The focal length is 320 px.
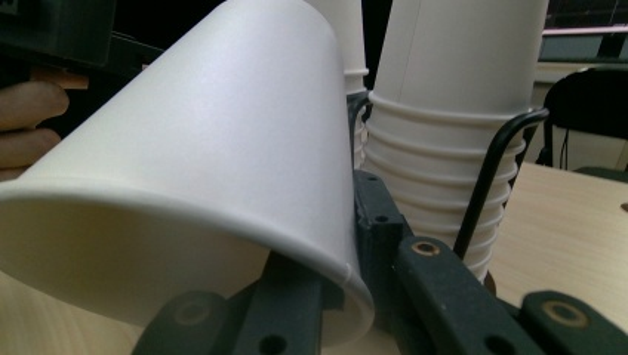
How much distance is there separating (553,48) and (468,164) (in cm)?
225.1

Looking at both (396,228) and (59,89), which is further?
(59,89)

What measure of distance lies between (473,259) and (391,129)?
0.087 metres

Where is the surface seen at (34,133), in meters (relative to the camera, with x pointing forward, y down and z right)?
(0.162, -0.022, -0.141)

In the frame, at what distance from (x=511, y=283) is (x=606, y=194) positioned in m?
0.249

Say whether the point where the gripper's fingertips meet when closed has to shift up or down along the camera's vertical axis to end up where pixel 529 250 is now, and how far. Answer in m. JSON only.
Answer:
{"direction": "down", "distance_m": 0.056}

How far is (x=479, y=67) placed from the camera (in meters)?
0.143

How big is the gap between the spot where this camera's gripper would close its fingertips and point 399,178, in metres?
0.070

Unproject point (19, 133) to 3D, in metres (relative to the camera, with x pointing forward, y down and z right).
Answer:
(0.159, -0.021, -0.146)

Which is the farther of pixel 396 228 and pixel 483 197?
pixel 483 197

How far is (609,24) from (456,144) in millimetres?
2223

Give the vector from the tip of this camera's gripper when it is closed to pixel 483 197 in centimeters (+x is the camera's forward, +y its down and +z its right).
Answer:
(4.2, 0.3, 7.3)

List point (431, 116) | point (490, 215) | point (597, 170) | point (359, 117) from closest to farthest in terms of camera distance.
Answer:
point (431, 116)
point (490, 215)
point (359, 117)
point (597, 170)

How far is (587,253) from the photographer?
26.8 centimetres

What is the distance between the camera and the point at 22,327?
197mm

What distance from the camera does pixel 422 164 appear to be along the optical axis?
16.2cm

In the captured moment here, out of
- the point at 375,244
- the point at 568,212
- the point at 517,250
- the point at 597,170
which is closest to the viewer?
the point at 375,244

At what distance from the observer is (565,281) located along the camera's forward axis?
0.236m

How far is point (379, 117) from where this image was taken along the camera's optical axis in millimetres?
178

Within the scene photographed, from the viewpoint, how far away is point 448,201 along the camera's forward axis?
0.163m

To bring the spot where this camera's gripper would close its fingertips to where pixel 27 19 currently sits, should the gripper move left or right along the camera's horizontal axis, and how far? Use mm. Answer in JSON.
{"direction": "left", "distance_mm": 92}

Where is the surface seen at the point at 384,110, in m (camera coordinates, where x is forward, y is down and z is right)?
(0.173, -0.036, 0.038)

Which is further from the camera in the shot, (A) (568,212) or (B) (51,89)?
(A) (568,212)

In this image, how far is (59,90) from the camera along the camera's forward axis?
0.166 metres

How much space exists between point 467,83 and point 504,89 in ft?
0.058

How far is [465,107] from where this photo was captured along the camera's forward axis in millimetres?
147

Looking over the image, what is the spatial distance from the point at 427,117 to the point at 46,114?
7.49 inches
